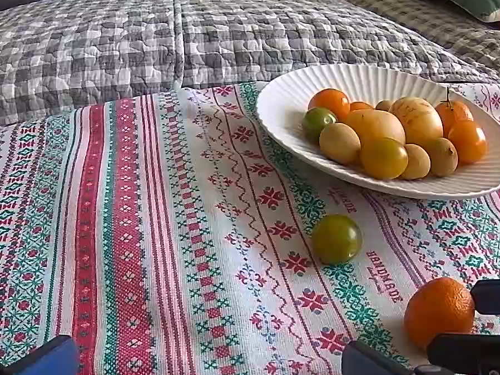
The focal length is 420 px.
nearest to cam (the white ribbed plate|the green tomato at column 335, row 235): The green tomato.
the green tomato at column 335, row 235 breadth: 2.9 centimeters.
